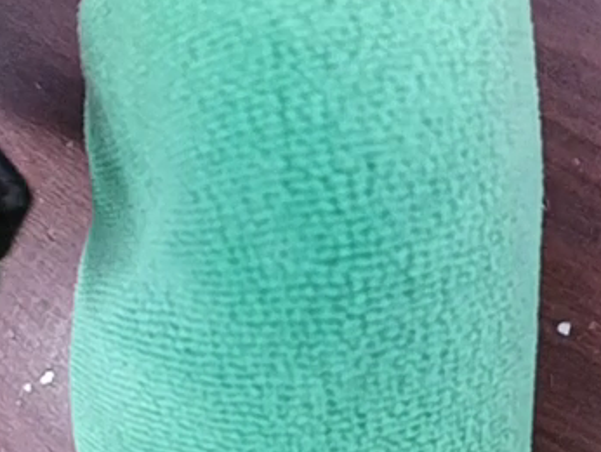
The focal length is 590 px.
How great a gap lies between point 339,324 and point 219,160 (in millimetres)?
22

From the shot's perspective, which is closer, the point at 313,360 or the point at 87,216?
the point at 313,360

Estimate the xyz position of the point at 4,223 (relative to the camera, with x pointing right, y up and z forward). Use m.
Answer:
(-0.047, 0.001, 0.086)

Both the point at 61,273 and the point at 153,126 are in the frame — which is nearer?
the point at 153,126

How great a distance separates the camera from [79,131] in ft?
0.461

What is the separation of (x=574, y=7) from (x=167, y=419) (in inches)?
4.76

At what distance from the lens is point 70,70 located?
14.3cm

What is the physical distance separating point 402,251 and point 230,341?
0.022 metres

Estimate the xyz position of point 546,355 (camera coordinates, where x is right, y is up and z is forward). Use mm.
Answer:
(52, -27, 116)

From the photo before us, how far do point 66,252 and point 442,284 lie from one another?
0.105 metres

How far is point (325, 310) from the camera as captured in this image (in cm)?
6.4

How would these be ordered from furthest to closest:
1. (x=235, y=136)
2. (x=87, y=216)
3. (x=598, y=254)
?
1. (x=87, y=216)
2. (x=598, y=254)
3. (x=235, y=136)

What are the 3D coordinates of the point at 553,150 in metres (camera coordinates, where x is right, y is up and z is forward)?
(0.055, 0.017, 0.119)

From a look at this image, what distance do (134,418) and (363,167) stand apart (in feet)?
0.151

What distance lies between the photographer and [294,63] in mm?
61

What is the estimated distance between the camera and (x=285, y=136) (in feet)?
0.204

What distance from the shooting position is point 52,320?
0.451ft

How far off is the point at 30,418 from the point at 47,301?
31 millimetres

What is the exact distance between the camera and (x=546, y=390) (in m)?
0.115

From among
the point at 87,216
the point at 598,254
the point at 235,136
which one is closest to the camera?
the point at 235,136

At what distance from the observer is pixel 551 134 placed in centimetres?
12.0

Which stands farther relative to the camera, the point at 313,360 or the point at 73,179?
the point at 73,179

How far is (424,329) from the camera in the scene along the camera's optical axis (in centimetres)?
6.4
